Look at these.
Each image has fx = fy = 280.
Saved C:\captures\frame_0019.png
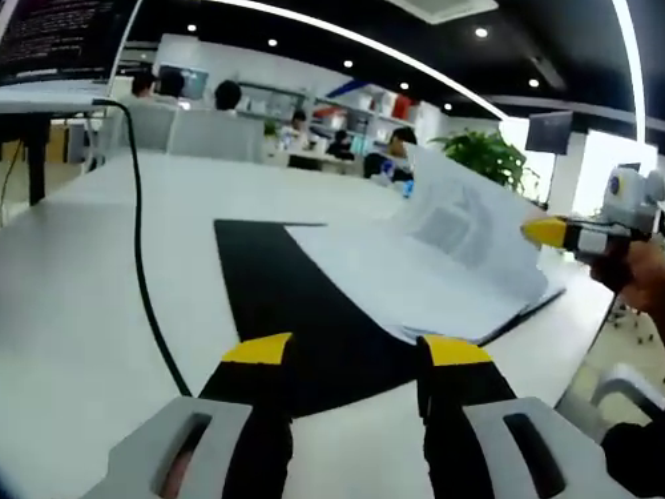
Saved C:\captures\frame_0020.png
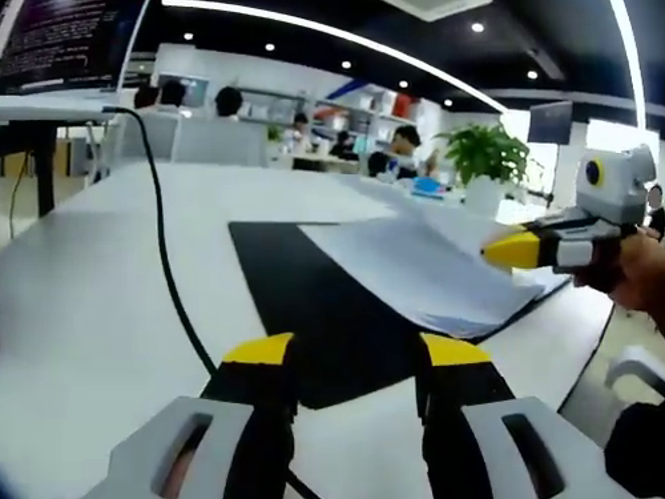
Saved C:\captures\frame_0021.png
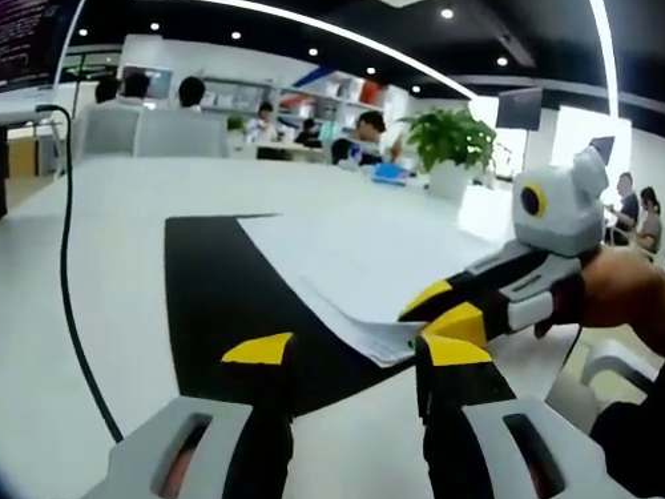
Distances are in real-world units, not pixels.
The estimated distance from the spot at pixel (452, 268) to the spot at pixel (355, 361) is 0.2m.
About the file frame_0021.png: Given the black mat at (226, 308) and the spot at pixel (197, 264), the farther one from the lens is the spot at pixel (197, 264).
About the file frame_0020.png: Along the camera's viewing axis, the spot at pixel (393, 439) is 0.1m out.
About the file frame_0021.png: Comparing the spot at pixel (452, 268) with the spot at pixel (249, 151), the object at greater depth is the spot at pixel (249, 151).
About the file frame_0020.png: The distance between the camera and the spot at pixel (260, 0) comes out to 2.5m.
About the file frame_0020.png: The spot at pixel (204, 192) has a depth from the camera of 0.5m.
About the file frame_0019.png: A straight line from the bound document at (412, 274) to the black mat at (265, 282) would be 0.2m long.
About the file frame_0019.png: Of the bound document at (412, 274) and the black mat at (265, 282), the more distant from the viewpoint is the bound document.
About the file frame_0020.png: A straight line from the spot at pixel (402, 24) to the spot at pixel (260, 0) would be 2.0m long.
